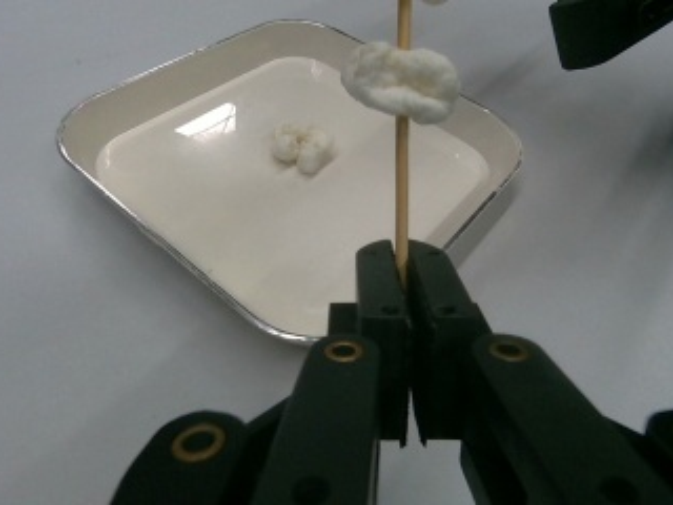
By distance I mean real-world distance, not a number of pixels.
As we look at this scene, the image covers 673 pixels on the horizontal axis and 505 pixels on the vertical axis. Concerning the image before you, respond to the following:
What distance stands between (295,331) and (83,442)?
6.7cm

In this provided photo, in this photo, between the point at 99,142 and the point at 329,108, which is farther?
the point at 329,108

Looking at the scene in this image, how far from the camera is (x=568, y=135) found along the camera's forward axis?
0.782 ft

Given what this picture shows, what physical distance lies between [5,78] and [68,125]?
76mm

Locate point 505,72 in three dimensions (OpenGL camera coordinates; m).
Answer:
(0.103, 0.109, -0.272)

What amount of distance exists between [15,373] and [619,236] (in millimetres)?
232

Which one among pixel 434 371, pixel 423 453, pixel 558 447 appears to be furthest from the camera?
pixel 423 453

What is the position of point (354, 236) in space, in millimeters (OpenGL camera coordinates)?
(7, 6, -179)

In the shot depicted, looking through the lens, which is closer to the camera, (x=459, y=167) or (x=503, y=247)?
(x=503, y=247)

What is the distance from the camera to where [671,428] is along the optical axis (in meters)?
0.05

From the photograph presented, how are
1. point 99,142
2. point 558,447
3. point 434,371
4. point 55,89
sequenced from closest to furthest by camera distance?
point 558,447, point 434,371, point 99,142, point 55,89

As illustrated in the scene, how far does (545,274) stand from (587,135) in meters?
0.11

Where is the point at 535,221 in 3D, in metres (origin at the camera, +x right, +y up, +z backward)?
(0.087, 0.013, -0.197)

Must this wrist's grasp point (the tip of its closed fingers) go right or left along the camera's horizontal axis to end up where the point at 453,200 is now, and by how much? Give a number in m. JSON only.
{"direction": "right", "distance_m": 0.038}

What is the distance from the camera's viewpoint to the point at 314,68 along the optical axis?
247mm

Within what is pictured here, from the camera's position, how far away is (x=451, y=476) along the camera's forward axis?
5.15 inches

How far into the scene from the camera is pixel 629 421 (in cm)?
14.5

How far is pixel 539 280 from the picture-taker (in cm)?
17.7

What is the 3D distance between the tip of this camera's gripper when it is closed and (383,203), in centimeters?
8.4

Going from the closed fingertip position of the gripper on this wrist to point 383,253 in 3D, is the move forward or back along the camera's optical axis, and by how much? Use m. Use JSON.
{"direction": "back", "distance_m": 0.023}

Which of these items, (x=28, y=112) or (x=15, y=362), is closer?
(x=15, y=362)

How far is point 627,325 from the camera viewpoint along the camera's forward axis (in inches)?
6.63

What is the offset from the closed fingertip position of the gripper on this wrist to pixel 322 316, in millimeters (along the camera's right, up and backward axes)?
(-17, -14, -43)

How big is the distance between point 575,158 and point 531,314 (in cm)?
10.5

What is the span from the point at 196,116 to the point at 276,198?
63 millimetres

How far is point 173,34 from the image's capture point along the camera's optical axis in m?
0.26

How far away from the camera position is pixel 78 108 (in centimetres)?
18.1
